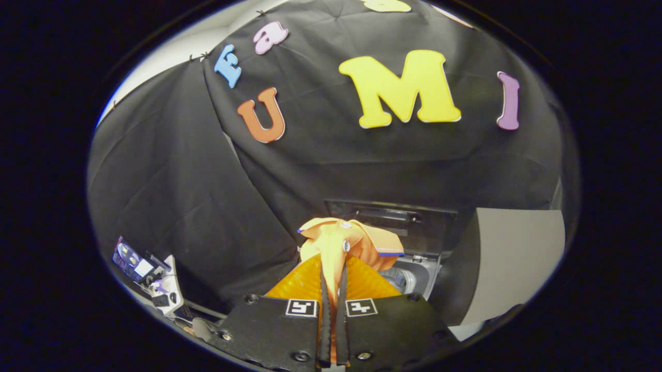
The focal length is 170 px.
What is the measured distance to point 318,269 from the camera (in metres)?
0.110

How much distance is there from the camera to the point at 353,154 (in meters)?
0.678

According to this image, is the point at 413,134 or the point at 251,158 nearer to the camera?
the point at 413,134

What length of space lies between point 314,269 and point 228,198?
99.6 centimetres

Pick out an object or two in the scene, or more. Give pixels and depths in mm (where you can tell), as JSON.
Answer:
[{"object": "dark box", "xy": [132, 258]}, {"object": "washing machine", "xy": [414, 274], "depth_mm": 399}, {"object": "pale flat panel", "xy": [517, 258]}, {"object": "orange garment", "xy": [347, 241], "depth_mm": 139}]

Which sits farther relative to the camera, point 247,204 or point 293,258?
point 293,258

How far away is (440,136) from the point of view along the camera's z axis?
0.477 meters

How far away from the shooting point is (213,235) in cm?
80.1

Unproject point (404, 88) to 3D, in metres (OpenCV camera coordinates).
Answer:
(0.221, -0.366, 0.404)

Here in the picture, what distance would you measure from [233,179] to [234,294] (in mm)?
1078

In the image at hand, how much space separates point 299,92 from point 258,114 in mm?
273

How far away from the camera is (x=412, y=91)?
0.402 metres

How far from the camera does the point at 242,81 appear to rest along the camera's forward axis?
0.561m

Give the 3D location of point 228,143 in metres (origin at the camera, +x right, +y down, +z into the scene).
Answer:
(-0.635, -0.302, 0.808)

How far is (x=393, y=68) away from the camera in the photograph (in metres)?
0.365

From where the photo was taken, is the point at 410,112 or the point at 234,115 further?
the point at 234,115

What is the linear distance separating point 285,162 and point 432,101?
0.754m

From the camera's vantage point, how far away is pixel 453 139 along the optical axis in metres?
0.462
